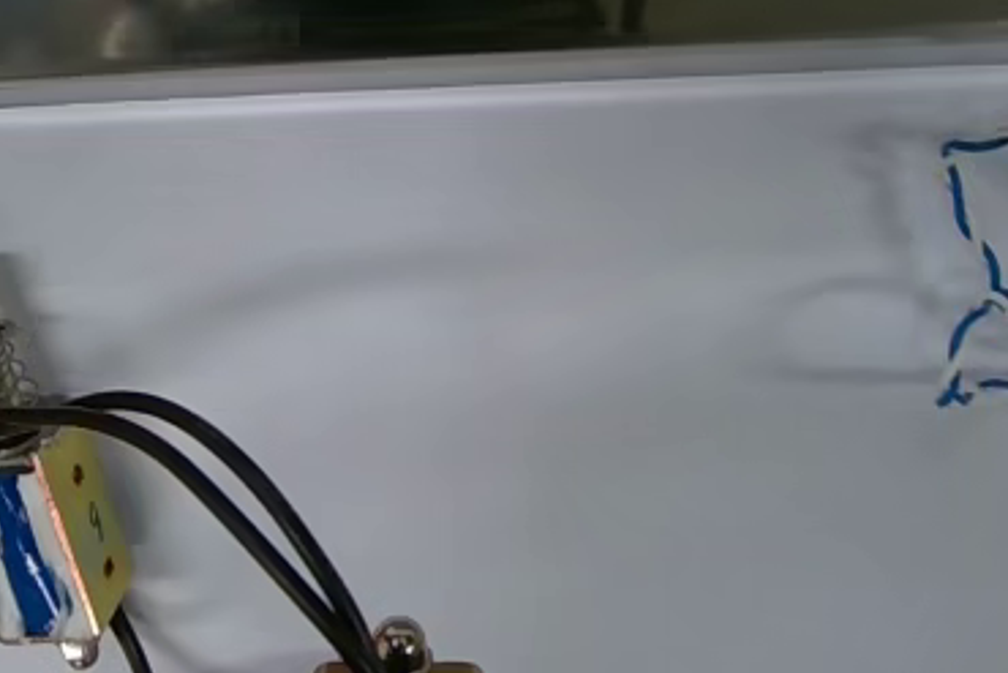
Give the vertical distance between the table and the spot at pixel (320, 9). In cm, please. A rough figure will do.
3
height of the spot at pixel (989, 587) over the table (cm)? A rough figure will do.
0
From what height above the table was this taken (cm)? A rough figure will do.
13
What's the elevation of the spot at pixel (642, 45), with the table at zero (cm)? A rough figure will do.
3
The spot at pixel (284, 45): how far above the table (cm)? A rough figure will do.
3
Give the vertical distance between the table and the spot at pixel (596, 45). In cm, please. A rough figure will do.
3
